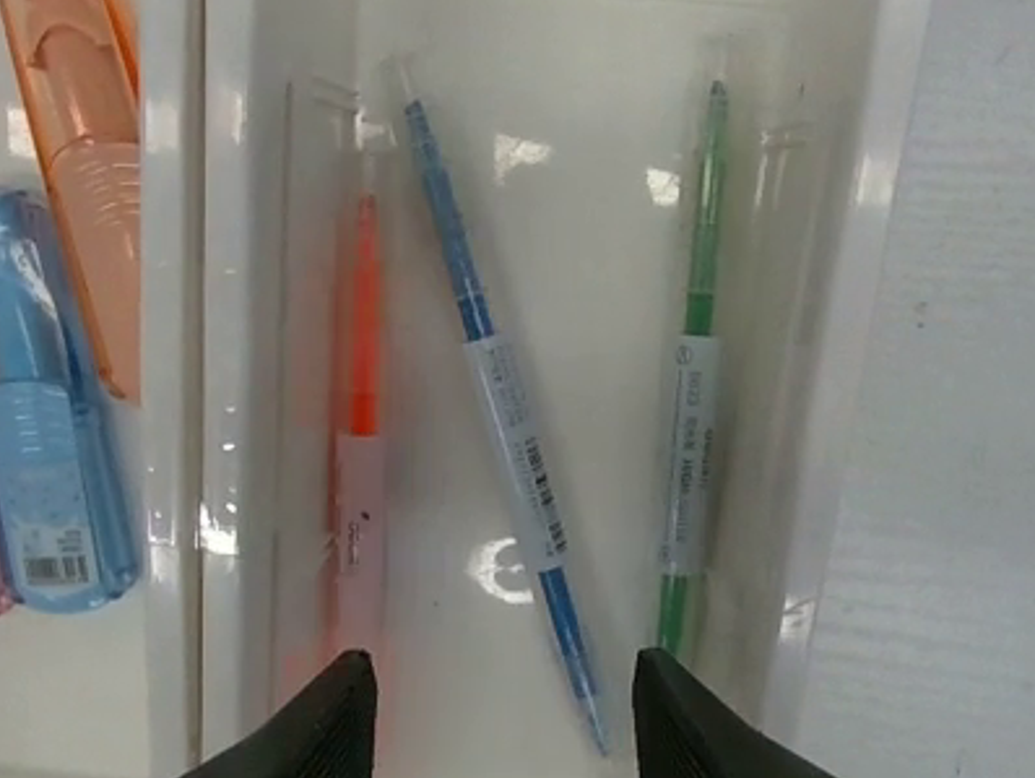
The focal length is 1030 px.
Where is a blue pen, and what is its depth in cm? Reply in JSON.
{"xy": [513, 433], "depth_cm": 20.7}
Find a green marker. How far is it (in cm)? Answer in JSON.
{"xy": [698, 352], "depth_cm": 19.6}
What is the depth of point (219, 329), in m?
0.15
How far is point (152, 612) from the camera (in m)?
0.16
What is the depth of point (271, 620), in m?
0.18
